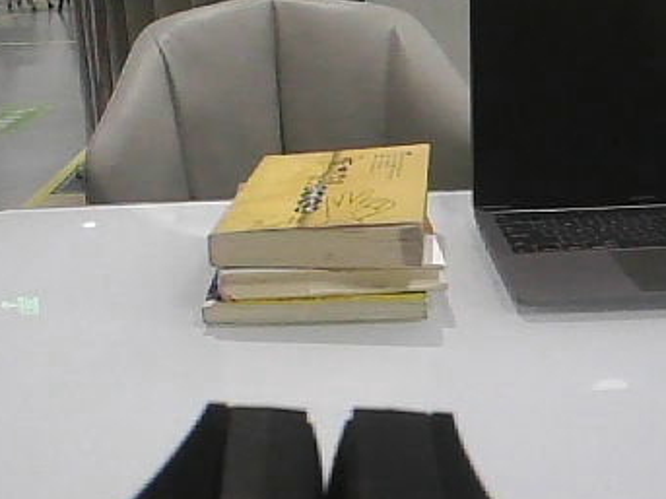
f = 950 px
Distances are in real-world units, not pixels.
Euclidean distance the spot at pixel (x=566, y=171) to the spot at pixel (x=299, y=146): 46.6 cm
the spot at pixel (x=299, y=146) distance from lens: 122.0 cm
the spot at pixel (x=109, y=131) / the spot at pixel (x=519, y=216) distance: 51.3 cm
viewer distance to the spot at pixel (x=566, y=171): 82.8 cm
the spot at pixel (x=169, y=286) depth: 72.2 cm
